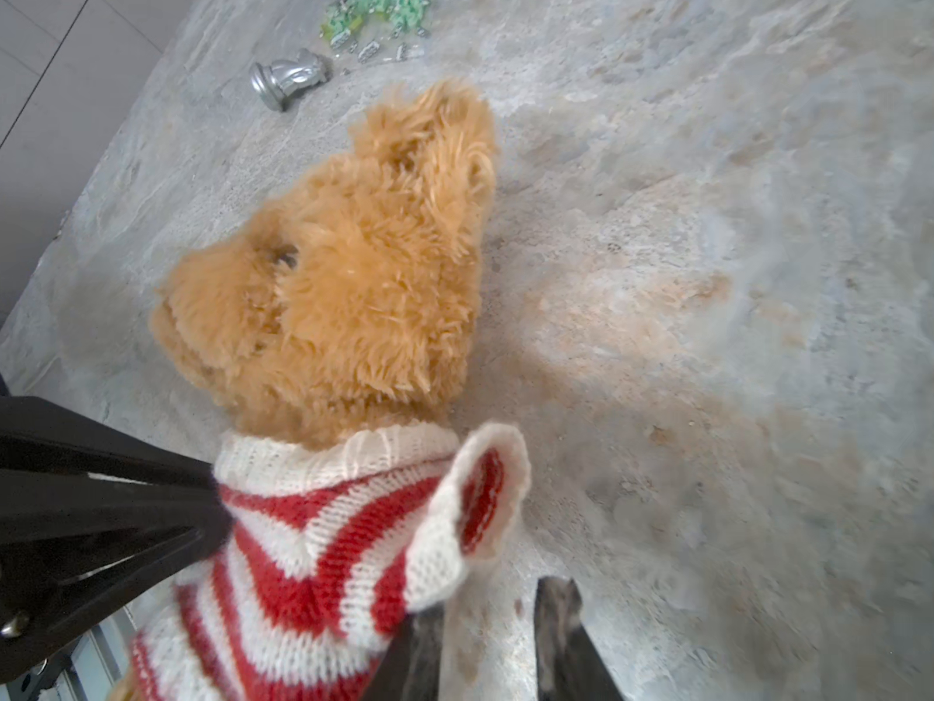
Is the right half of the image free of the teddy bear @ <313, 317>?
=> Yes.
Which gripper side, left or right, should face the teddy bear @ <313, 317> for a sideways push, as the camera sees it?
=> Left.
